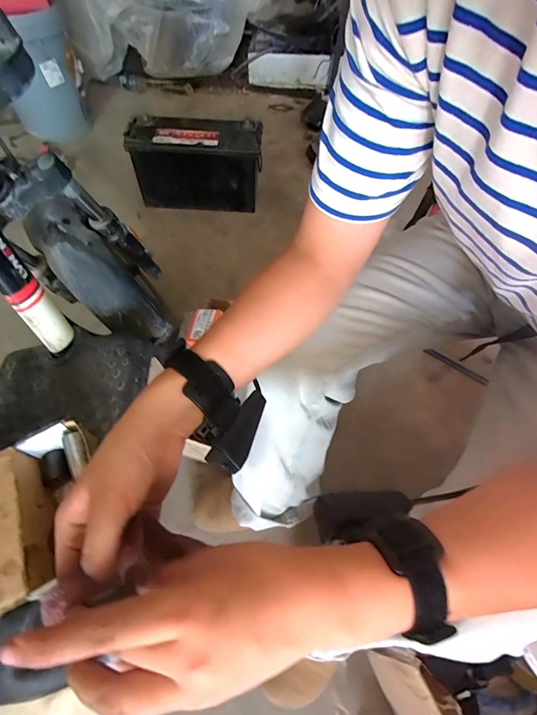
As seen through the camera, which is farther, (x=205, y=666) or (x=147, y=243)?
(x=147, y=243)

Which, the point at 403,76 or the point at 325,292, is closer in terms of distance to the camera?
the point at 403,76

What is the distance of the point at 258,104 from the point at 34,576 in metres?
1.80

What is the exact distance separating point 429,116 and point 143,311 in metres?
0.54

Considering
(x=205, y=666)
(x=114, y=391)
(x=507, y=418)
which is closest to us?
(x=205, y=666)

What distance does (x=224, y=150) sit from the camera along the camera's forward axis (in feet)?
3.40

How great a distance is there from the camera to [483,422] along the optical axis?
384 mm

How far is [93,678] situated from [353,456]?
0.64m

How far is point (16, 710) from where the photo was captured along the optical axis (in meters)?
0.32

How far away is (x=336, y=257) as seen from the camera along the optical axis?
0.32 m

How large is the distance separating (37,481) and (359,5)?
1.700 feet

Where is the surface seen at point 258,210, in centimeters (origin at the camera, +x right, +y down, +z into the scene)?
(-3.3, -49.1, 119.3)

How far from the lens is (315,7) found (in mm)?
1600

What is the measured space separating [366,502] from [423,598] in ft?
0.24

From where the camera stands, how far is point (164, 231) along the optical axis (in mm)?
1136

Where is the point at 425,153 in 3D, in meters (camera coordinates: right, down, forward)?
(0.115, -0.150, 0.263)

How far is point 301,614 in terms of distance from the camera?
18.8 centimetres

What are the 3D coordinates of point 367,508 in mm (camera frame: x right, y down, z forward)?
(73, 111, 264)

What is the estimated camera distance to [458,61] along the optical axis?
191mm

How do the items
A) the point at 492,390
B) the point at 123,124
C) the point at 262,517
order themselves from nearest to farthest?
the point at 492,390, the point at 262,517, the point at 123,124

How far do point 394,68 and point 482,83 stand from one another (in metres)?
0.05

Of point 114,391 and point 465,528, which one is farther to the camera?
point 114,391

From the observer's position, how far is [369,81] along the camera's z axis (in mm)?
223
